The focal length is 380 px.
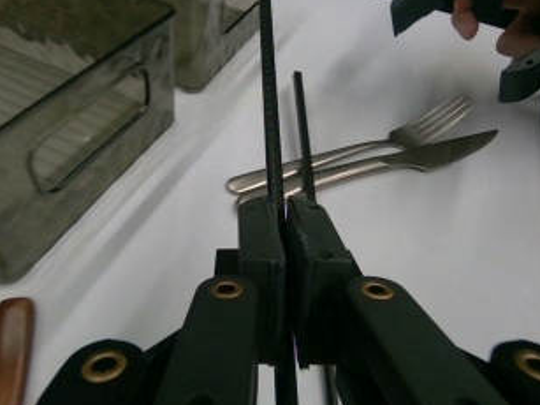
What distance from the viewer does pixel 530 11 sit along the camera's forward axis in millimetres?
242

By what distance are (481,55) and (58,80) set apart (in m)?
0.388

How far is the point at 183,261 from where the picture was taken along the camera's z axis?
196 millimetres

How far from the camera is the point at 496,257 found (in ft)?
0.766

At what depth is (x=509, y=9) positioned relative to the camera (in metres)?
0.271

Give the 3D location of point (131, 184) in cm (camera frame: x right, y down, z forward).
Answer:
(-8.3, -1.1, 22.1)

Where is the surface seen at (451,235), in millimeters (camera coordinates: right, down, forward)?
(110, 20, 239)

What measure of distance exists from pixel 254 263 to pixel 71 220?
155 mm

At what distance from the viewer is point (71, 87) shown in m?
0.152

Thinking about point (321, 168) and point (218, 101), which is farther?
point (218, 101)

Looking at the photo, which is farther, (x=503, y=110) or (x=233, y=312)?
(x=503, y=110)

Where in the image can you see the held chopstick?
(270, 106)

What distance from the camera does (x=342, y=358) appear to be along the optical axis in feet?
0.249

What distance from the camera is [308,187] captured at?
0.776 feet

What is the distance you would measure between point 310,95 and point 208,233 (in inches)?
6.09

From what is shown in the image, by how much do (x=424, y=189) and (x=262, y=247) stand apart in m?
0.208

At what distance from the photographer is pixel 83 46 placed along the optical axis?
0.831 feet

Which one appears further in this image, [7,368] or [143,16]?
[143,16]
